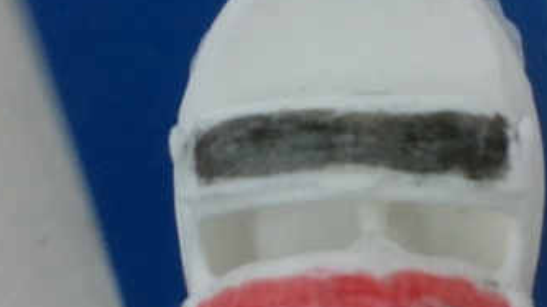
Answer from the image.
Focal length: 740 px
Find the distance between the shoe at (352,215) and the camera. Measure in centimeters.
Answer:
10.2 cm
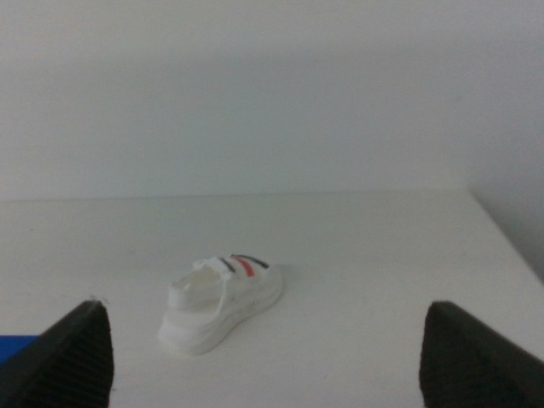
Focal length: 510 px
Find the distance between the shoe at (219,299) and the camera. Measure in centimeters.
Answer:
42.2 cm
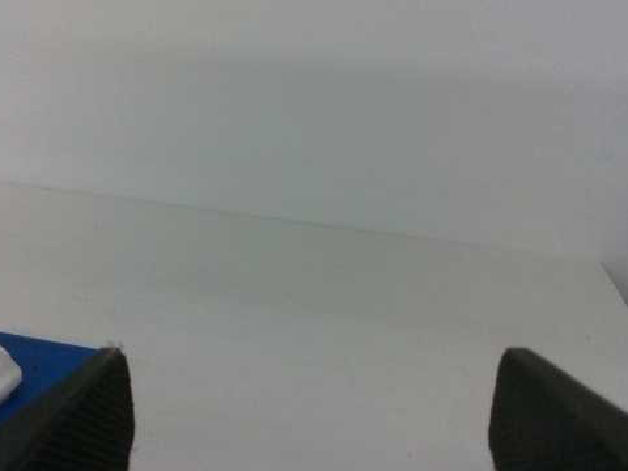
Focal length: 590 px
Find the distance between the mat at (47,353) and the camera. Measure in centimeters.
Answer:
41.7 cm
